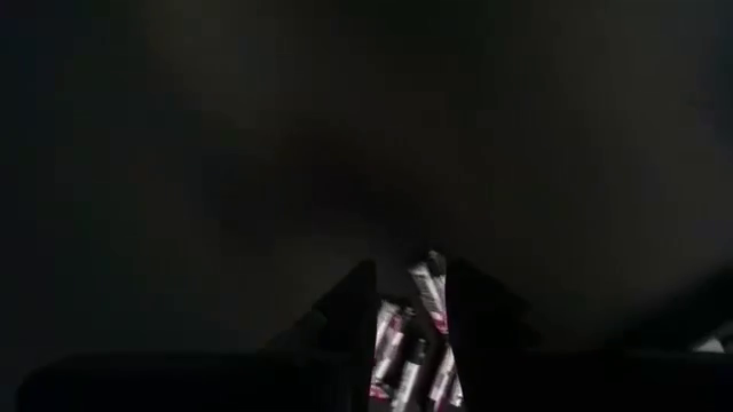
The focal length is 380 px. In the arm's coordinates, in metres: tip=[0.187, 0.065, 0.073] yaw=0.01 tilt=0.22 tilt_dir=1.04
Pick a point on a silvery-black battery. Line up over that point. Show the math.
Silvery-black battery: at (410, 371)
Where the gripper would land: (371, 215)
Error right in the image ~ 0.021 m
Error up in the image ~ -0.086 m
Image right, in the arm's axes = (cos(yaw), sin(yaw)) = (cos(0.01), sin(0.01)) = (1.000, 0.010)
Image up, in the arm's axes = (-sin(yaw), cos(yaw)) = (-0.010, 1.000)
Move = error right * image right + error up * image up = 0.021 * (1.000, 0.010) + (-0.086) * (-0.010, 1.000) = (0.022, -0.086) m
New position = tip + move = (0.187, 0.065) + (0.022, -0.086) = (0.209, -0.021) m
Length of the move = sqrt(0.022**2 + (-0.086)**2) = 0.089 m
Already lined up (within 0.02 m)? 0.089 >= 0.02, so no
